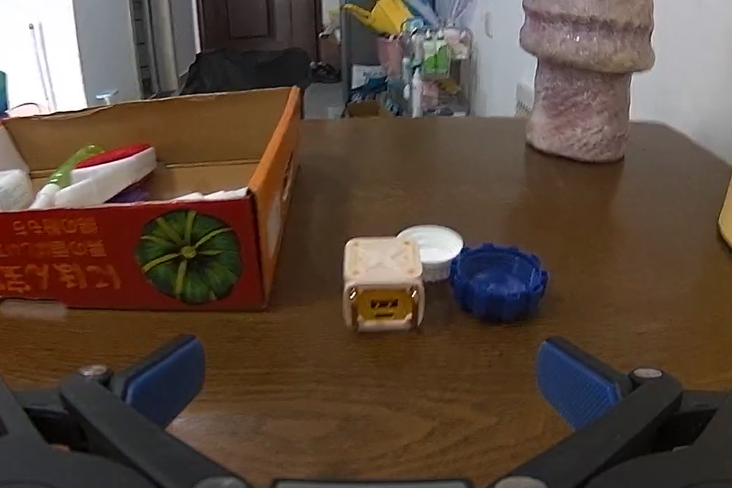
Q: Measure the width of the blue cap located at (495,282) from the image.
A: 5.1cm.
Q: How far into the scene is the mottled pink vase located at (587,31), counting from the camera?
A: 40.2cm.
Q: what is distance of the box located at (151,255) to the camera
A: 25.1cm.
